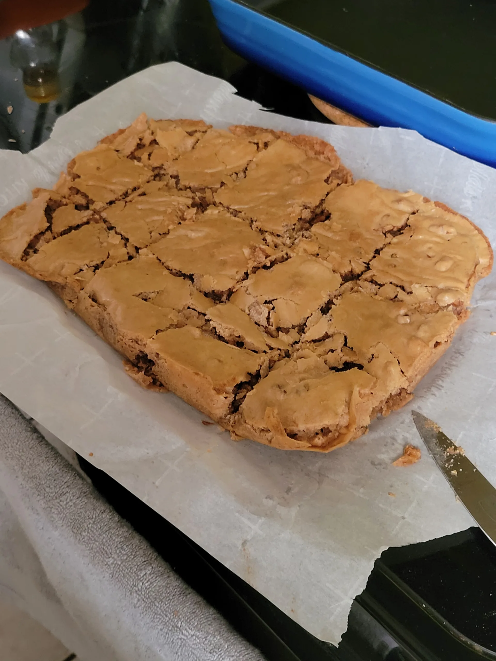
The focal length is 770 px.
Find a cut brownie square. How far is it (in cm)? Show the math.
Location: (307, 406)
Edges: (235, 416), (369, 396)
Apparent size = sqrt((369 - 235)**2 + (416 - 396)**2) = 135 px
Real size ~ 8.5 cm
Distance from the camera = focal length * real size / apparent size = 770 * 8.5 / 135 = 48.5 cm
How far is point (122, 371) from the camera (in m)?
0.531
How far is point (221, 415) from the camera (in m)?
0.504
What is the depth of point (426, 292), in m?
0.537
